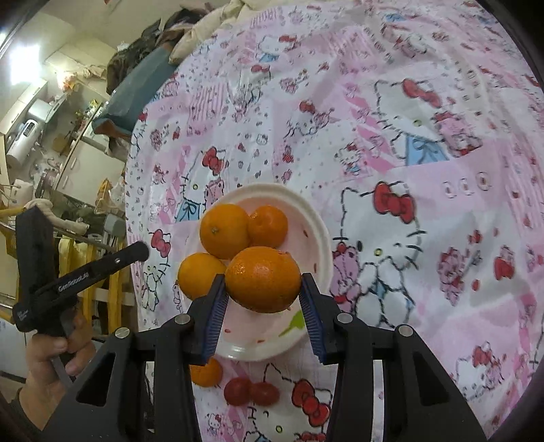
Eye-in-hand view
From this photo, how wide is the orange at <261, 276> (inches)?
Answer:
1.6
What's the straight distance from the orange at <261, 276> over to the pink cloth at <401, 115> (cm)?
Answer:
22.9
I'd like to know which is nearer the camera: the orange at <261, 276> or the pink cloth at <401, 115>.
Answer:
orange
